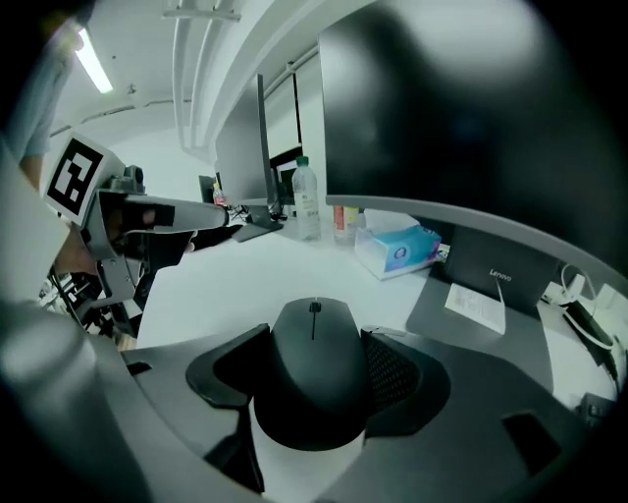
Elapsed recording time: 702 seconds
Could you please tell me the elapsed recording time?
702 seconds

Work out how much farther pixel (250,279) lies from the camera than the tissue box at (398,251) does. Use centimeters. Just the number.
6.3

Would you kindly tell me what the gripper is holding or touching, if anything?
The gripper has a dark computer mouse between its jaws.

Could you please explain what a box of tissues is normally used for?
It holds and dispenses paper tissues for wiping hands, faces or noses.

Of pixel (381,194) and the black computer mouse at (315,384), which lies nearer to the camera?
black computer mouse at (315,384)

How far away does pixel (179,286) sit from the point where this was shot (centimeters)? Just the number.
25.4

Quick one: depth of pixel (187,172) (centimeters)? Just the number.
197.5

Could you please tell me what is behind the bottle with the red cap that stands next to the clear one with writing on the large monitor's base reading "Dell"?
The base actually reads "Lenovo".

